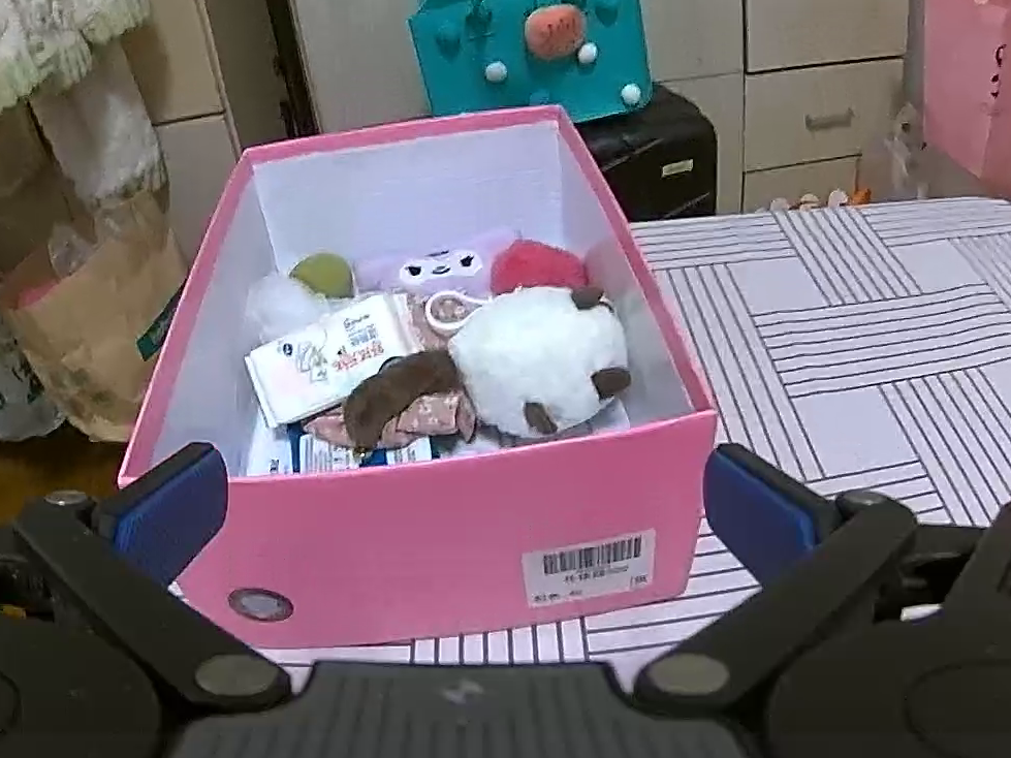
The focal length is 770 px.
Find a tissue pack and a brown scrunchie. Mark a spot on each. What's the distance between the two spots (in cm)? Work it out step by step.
Tissue pack: pixel (326, 358), depth ≈ 37.8 cm
Brown scrunchie: pixel (404, 400), depth ≈ 35.8 cm
Offset across the image ≈ 4.3 cm
Depth offset = 37.8 − 35.8 = 2.0 cm
Straight-line distance = √(offset across the image² + depth offset²) = √(4.3² + 2.0²) = 4.7 cm
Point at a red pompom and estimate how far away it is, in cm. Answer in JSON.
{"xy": [538, 265], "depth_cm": 43.8}
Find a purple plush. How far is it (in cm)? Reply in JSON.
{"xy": [435, 265], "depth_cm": 46.2}
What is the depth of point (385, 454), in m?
0.360
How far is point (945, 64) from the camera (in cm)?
96.9
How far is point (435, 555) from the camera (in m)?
0.255
